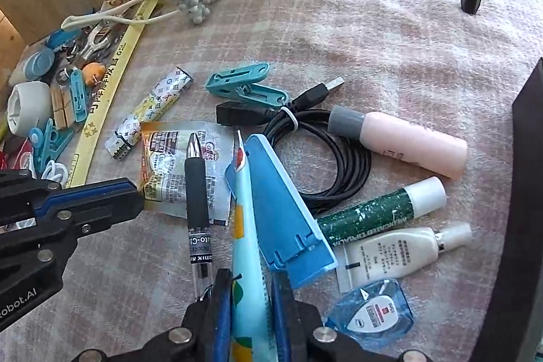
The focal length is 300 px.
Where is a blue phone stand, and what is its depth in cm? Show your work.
Position in the image: (285, 207)
Opposite edges: (248, 158), (311, 282)
Size in pixels = √((311 − 248)² + (282 − 158)²) = 139 px
True size ≈ 6.6 cm
Depth = focal length × true size ÷ size in pixels = 300 × 6.6 ÷ 139 = 14.2 cm
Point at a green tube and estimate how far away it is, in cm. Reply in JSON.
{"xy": [377, 207], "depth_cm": 12.5}
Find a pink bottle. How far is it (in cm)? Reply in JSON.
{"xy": [406, 141], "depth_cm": 12.4}
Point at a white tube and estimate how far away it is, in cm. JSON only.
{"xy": [396, 253], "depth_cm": 12.4}
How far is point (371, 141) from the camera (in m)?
0.13
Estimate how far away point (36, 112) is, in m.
0.23
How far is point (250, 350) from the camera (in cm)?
10.1
